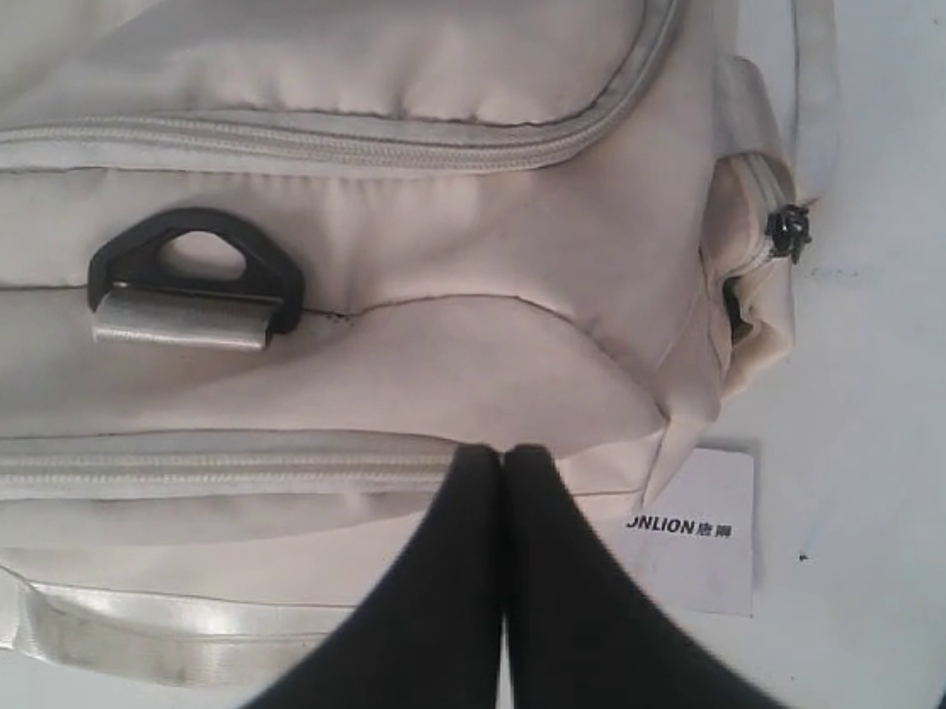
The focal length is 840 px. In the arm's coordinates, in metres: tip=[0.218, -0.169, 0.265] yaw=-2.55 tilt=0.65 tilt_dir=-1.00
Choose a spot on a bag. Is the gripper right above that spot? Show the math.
Bag: at (402, 158)
Going straight down, the gripper lands at: (483, 526)
Gap right in the image ≈ -0.022 m
Gap up in the image ≈ 0.082 m
Image right, in the arm's axes = (cos(yaw), sin(yaw)) = (cos(-2.55), sin(-2.55)) = (-0.830, -0.558)
Image up, in the arm's axes = (-sin(yaw), cos(yaw)) = (0.558, -0.830)
Move = gap right * image right + gap up * image up = -0.022 * (-0.830, -0.558) + 0.082 * (0.558, -0.830) = (0.064, -0.056) m
Goal = tip + move = (0.218, -0.169) + (0.064, -0.056) = (0.282, -0.225) m
Length of the move = sqrt(0.064^2 + (-0.056)^2) = 0.085 m
Lined up (within 0.02 m)? 0.085 >= 0.02, so no
